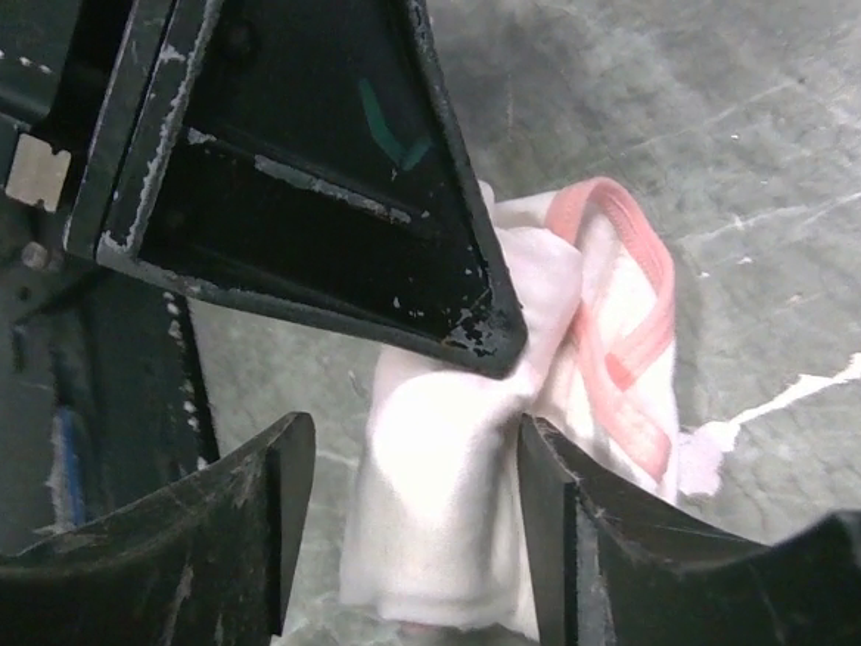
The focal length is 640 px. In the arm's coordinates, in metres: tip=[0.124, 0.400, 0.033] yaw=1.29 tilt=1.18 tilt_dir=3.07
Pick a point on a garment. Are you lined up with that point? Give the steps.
Garment: pixel (432, 564)
Where the gripper would land if it went straight down: (417, 431)
Offset right in the image ≈ 0.004 m
Offset up in the image ≈ -0.029 m
Image right, in the arm's axes = (cos(yaw), sin(yaw)) = (cos(1.29), sin(1.29)) = (0.277, 0.961)
Image up, in the arm's axes = (-sin(yaw), cos(yaw)) = (-0.961, 0.277)
Move = offset right × image right + offset up × image up = 0.004 × (0.277, 0.961) + (-0.029) × (-0.961, 0.277) = (0.029, -0.004) m
New position = tip + move = (0.124, 0.400) + (0.029, -0.004) = (0.153, 0.396) m
Distance to move = √(0.029² + (-0.004)²) = 0.029 m
Lined up (within 0.02 m)? 0.029 ≥ 0.02, so no
